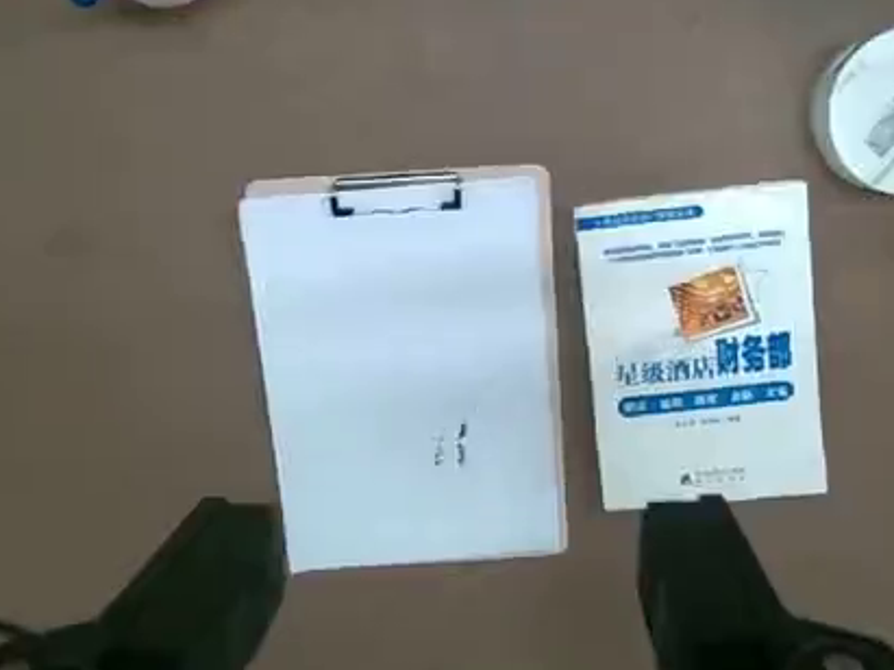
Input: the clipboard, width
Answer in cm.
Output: Looks like 22.3 centimeters.
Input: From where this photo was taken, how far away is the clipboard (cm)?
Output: Somewhere near 62.8 centimeters.
